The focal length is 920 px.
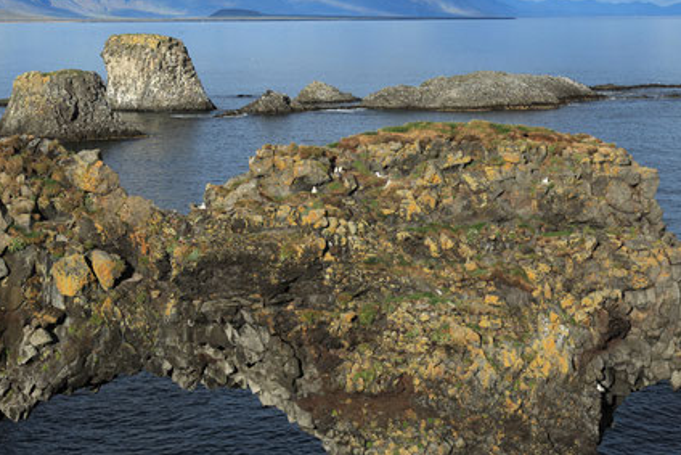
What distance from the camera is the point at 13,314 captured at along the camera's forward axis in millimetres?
34635

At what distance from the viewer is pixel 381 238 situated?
37.1 metres

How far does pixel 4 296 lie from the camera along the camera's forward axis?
3461 cm

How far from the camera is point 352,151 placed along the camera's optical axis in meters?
42.0

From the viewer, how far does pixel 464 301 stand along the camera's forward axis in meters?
35.0

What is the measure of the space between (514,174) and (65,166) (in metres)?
19.3

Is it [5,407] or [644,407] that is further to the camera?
[644,407]

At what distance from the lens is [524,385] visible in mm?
33722

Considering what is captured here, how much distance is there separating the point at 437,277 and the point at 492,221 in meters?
4.88

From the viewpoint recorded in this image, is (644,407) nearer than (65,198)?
No

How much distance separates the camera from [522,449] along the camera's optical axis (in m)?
33.3

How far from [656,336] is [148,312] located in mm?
20061

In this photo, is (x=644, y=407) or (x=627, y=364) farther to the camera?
(x=644, y=407)

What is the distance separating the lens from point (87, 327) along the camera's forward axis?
34988 millimetres

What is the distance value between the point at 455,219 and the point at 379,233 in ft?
12.2

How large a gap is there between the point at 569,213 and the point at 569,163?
2.30 metres

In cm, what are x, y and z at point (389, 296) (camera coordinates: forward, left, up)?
(3540, -189, -266)

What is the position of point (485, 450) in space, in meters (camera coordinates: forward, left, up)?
(33.18, -5.22, -8.01)

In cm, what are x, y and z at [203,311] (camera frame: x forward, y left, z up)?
(3501, 524, -318)

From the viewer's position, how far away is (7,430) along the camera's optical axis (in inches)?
1789

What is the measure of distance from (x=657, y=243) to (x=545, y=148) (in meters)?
6.52
